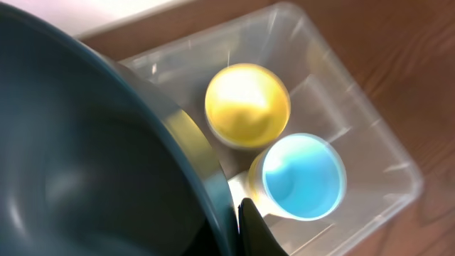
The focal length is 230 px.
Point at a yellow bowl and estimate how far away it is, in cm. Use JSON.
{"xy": [247, 96], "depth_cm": 36.8}
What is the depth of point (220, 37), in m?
0.273
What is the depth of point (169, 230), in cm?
13.6
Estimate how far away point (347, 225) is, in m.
0.360
